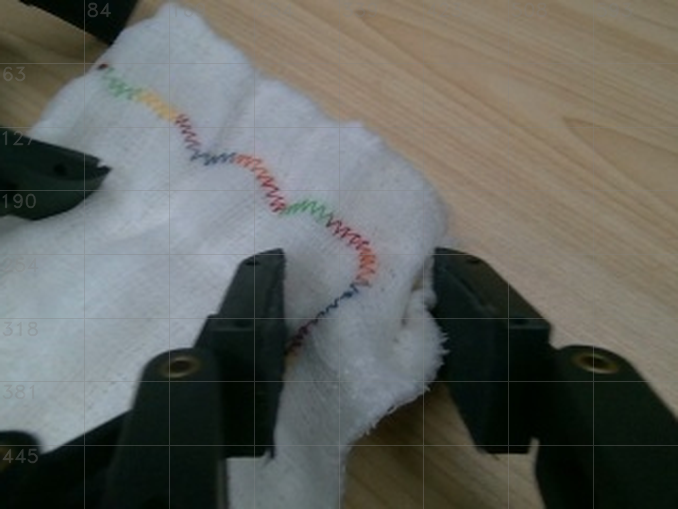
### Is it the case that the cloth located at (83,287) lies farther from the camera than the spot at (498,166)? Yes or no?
no

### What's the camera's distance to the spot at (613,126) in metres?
about 0.135 m

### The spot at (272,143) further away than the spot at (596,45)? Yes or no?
no

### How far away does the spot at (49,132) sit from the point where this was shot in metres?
about 0.104 m

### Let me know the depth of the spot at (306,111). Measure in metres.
about 0.113 m

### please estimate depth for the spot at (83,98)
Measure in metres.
about 0.106 m

